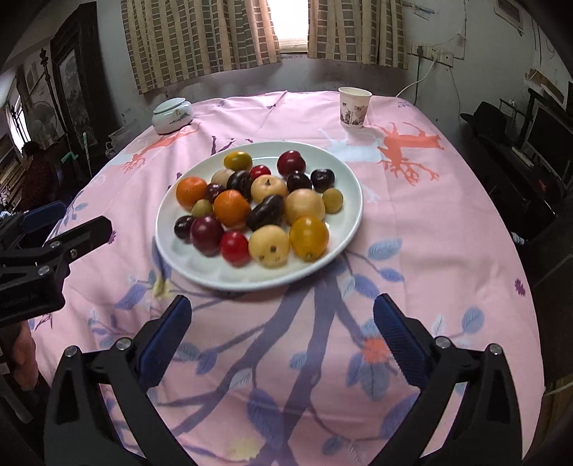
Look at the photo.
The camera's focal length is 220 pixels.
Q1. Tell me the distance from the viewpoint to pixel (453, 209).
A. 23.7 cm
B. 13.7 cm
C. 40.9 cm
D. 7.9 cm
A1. A

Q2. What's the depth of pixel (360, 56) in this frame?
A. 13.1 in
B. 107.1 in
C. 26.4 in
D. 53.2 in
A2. C

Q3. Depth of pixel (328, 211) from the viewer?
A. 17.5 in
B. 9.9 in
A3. B

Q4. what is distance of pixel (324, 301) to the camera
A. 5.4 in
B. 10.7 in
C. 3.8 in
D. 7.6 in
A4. D

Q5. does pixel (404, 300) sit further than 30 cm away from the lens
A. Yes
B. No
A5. B

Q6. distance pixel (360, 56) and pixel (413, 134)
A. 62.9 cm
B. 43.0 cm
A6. A

